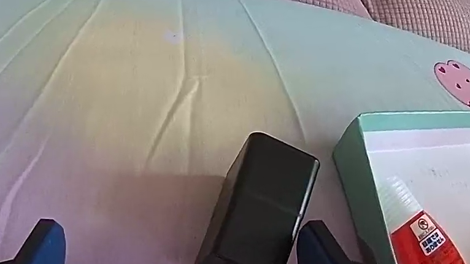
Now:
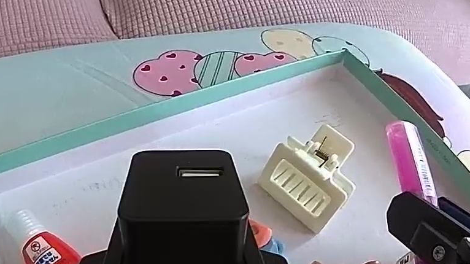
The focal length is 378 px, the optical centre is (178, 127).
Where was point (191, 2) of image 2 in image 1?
[441, 16]
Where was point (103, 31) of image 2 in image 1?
[364, 12]
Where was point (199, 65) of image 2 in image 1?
out of view
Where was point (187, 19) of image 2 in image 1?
[437, 31]
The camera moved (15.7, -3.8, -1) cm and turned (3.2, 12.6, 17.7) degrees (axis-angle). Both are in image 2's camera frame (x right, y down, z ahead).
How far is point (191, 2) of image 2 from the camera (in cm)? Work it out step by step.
Same point in image 1: (441, 16)
Lens distortion: too large to triangulate
Estimated depth ≈ 42.1 cm
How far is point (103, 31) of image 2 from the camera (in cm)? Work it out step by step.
Same point in image 1: (364, 12)
Lens distortion: too large to triangulate
Estimated depth ≈ 40.5 cm
